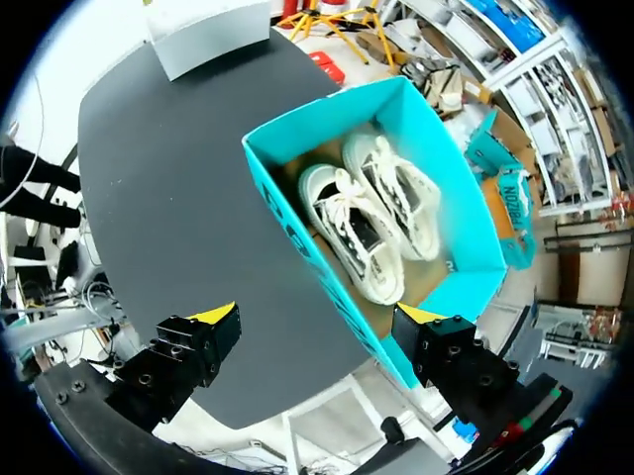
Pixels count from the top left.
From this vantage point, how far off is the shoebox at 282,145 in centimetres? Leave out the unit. 27.8
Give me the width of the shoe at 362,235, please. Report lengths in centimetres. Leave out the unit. 9.0
